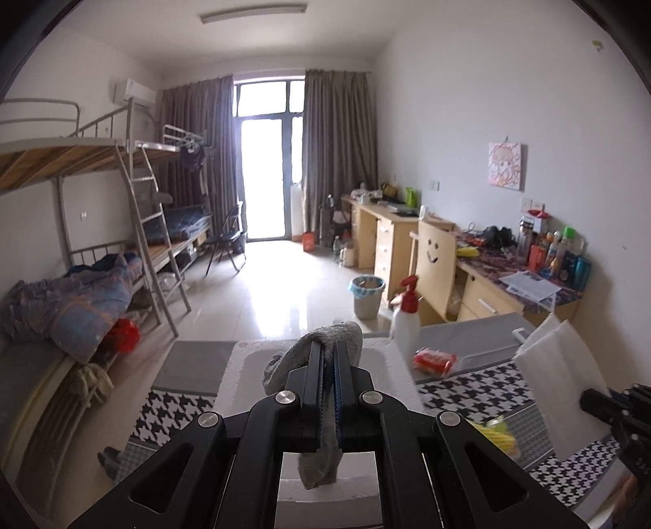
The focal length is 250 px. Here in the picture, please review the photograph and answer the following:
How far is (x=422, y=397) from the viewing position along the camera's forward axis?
372mm

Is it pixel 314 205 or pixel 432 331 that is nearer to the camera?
pixel 432 331

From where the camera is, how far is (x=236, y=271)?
2.790m

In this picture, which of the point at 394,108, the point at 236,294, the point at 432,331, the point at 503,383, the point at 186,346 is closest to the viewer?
the point at 503,383

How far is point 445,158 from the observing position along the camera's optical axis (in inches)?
70.32

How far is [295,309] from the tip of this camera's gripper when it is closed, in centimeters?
197.6

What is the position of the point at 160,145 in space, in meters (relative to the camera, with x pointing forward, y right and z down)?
(1.619, -1.498, -1.233)

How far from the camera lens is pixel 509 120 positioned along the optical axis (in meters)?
0.989

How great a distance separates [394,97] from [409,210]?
166.4 centimetres

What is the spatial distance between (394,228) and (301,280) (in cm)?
118.1

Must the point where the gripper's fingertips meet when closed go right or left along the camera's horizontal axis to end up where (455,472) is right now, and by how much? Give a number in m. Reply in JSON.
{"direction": "right", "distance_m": 0.033}

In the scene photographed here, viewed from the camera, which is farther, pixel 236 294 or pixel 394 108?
pixel 394 108

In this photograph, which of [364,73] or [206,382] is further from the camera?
[364,73]

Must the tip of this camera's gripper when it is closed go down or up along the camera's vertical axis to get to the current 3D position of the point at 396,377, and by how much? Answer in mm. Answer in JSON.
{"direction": "down", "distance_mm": 53}

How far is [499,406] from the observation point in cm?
32.3

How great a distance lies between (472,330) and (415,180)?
2.275 metres

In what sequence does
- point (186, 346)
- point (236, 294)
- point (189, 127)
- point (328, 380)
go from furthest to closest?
point (189, 127)
point (236, 294)
point (186, 346)
point (328, 380)

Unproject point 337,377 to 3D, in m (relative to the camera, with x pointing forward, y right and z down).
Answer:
(0.093, 0.004, 0.037)

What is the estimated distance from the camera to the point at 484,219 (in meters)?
1.464

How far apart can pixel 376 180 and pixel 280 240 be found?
1774 mm

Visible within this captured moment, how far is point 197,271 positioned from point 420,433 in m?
3.183

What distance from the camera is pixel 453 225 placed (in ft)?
5.889

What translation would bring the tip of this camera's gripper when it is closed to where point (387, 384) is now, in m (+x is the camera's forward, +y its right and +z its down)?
(0.111, 0.063, 0.070)

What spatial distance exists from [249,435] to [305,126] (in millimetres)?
3806

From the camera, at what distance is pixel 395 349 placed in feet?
0.837

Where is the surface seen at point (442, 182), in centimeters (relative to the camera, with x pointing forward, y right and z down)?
(191.9, 100.3, -89.0)

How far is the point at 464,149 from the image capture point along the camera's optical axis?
151.3 cm
